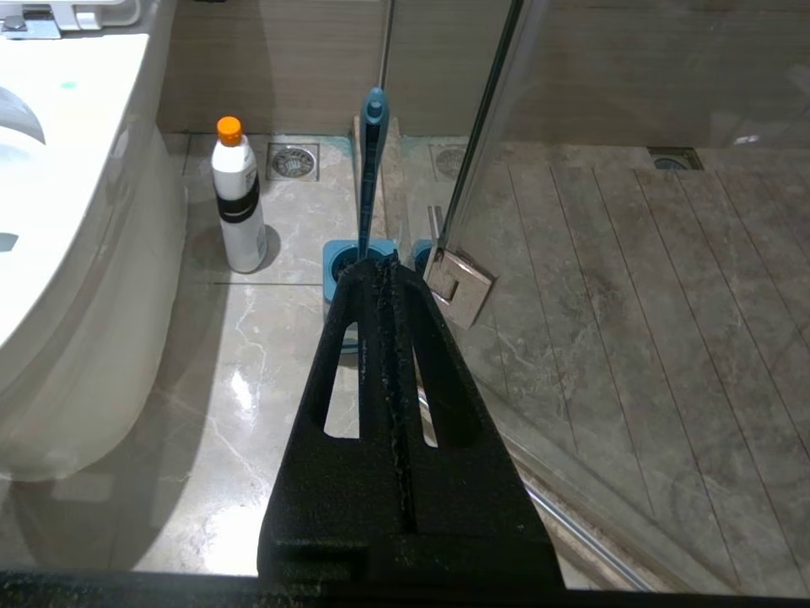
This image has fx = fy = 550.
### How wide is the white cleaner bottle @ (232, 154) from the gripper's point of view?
5.6 centimeters

